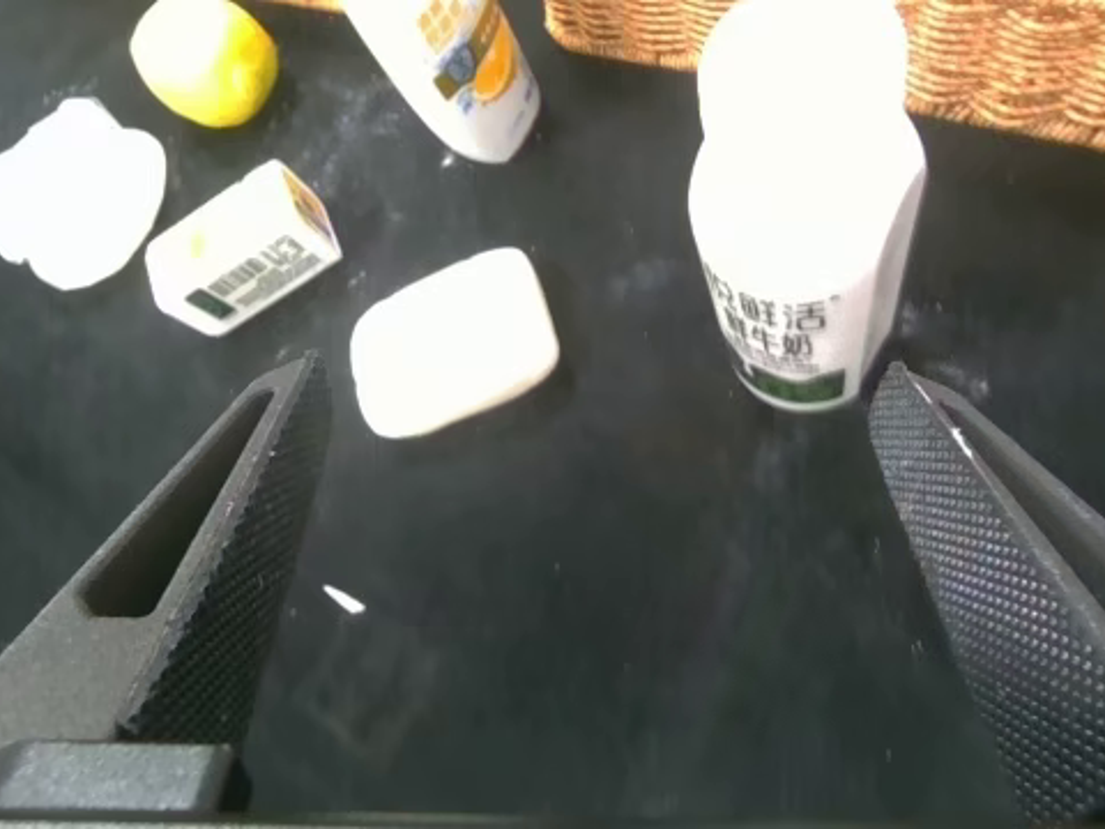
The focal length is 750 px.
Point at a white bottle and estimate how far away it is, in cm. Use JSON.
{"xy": [809, 169], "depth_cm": 16.1}
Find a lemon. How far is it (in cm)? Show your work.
Pixel: (206, 54)
Endpoints: (136, 63), (277, 63)
Size in pixels = 277 - 136 = 141 px
Actual size: about 7.4 cm
Depth = focal length * actual size / size in pixels = 750 * 7.4 / 141 = 39.4 cm
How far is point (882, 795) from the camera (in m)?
0.23
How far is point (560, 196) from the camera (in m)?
0.33
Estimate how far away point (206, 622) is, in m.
0.08
